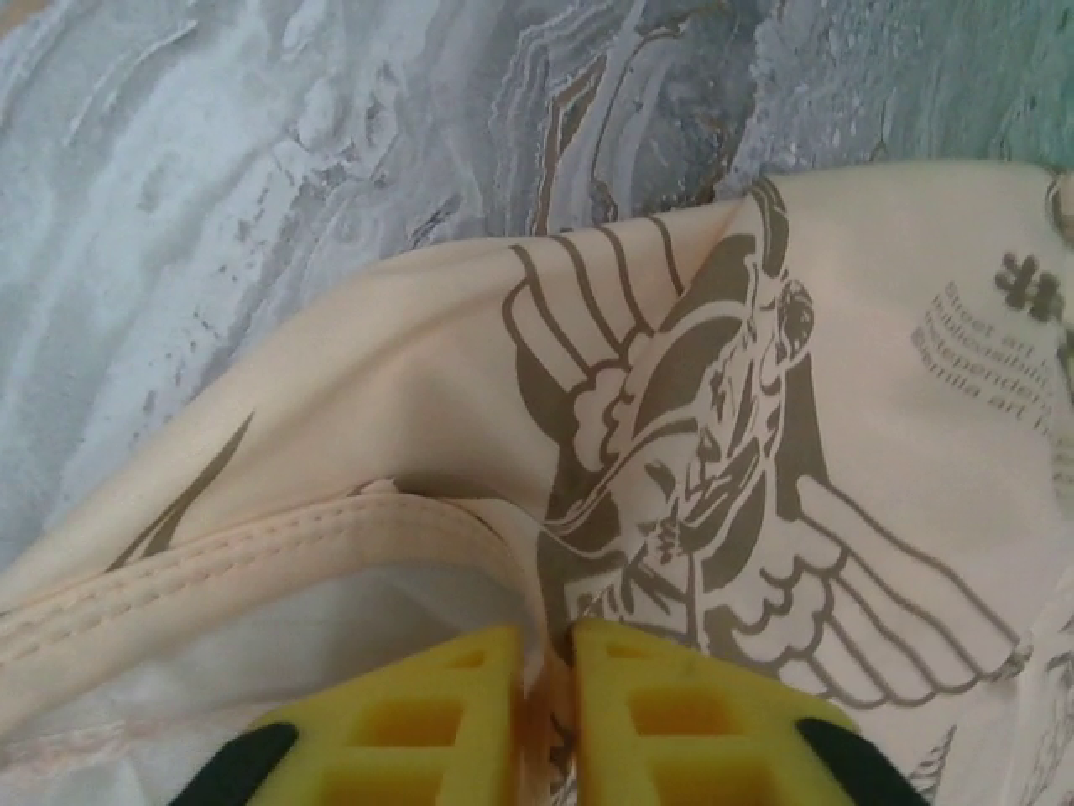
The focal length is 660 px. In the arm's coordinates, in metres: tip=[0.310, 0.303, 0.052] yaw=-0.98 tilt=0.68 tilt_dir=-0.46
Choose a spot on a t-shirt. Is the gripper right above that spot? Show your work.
T-shirt: at (754, 420)
Going straight down, the gripper lands at: (476, 603)
Gap right in the image ≈ 0.053 m
Gap up in the image ≈ 0.027 m
Image right, in the arm's axes = (cos(yaw), sin(yaw)) = (cos(-0.98), sin(-0.98)) = (0.557, -0.830)
Image up, in the arm's axes = (-sin(yaw), cos(yaw)) = (0.830, 0.557)
Move = gap right × image right + gap up × image up = 0.053 × (0.557, -0.830) + 0.027 × (0.830, 0.557) = (0.052, -0.029) m
New position = tip + move = (0.310, 0.303) + (0.052, -0.029) = (0.362, 0.274) m
Distance to move = √(0.052² + (-0.029)²) = 0.060 m
Lined up (within 0.02 m)? 0.060 ≥ 0.02, so no
